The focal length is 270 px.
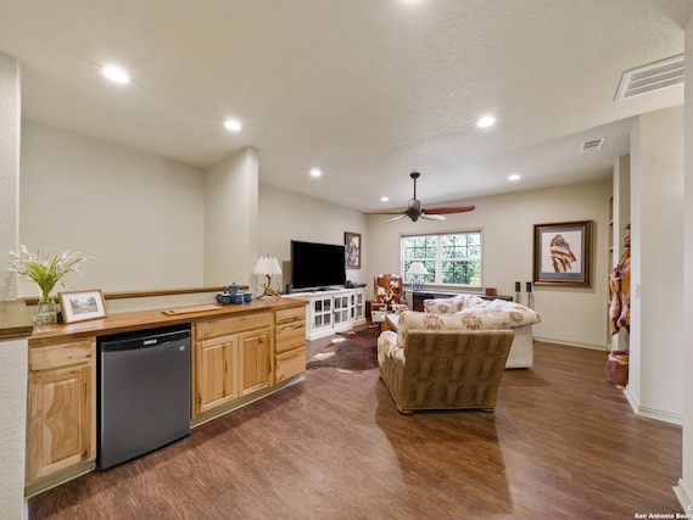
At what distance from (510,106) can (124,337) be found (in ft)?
11.6

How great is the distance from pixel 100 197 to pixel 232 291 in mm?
1848

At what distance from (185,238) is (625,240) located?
17.6 ft

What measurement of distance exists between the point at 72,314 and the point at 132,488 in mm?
1235

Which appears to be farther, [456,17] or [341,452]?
[341,452]

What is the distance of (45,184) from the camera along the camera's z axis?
2752mm

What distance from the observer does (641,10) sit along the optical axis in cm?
146

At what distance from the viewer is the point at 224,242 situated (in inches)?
140

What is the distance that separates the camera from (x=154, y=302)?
8.64 feet

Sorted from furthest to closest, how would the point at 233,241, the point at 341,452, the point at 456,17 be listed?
the point at 233,241 > the point at 341,452 > the point at 456,17

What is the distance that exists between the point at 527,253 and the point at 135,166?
6.22m

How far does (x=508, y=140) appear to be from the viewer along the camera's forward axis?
3012mm

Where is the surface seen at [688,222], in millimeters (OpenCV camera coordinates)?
(1901, -209, 1493)

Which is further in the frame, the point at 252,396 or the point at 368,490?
the point at 252,396

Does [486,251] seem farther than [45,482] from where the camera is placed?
Yes

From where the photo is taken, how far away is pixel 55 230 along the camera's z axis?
282 centimetres

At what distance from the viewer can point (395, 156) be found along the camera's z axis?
349 cm

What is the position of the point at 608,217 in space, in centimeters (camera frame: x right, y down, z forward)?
(420, -68, 432)

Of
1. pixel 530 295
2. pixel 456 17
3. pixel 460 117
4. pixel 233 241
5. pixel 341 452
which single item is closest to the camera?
pixel 456 17

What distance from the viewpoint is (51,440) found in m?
1.68

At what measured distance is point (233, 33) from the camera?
5.40 ft

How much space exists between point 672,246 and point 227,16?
3735mm

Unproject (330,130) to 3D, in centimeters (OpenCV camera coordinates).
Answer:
(-16, -134, 284)
